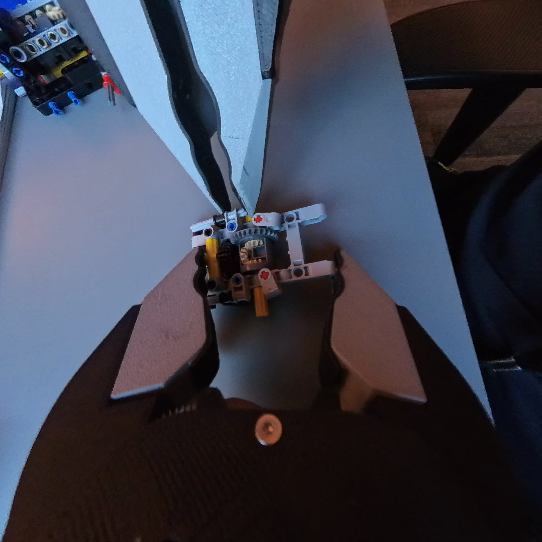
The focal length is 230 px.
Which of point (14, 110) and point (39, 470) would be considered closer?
point (39, 470)

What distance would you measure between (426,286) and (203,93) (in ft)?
0.566

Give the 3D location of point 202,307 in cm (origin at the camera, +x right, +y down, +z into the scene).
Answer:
(-2.6, 1.4, 8.7)

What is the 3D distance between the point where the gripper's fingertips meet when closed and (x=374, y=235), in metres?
0.071

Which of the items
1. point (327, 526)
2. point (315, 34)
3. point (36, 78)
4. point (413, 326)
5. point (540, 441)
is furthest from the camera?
point (315, 34)

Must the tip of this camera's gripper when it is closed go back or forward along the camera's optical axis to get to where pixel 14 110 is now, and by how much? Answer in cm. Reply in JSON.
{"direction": "forward", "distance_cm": 2.7}

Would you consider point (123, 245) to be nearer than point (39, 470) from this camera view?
No

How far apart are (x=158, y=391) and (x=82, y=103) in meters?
0.237

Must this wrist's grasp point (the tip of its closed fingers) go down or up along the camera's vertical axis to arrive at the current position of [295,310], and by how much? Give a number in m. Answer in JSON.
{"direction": "down", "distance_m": 0.040}

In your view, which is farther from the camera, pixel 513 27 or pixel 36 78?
pixel 513 27

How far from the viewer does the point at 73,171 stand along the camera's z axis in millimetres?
167

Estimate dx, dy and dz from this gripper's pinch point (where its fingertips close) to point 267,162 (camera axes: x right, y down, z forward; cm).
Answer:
(-0.3, -6.5, 1.5)

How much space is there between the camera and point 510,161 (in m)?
0.954

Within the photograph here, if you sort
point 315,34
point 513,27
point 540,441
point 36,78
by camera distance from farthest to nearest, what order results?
point 513,27 → point 315,34 → point 36,78 → point 540,441

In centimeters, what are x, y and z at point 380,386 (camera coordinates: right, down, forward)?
(3.0, 3.1, 6.2)

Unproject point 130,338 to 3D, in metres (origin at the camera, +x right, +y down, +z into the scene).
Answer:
(-0.046, 0.022, 0.075)

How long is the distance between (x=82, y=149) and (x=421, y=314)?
0.266 meters

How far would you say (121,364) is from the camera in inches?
2.65

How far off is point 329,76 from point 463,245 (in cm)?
17.2

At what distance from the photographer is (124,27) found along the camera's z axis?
0.085 m

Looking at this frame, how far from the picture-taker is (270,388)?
0.440 ft

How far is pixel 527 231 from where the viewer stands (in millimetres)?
150

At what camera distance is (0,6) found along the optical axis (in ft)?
0.627

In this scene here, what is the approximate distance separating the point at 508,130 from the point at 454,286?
1.383 m

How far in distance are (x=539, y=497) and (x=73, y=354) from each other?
0.324m

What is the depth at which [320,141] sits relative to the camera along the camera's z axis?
0.171 meters

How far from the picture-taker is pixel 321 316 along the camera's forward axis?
0.143 m
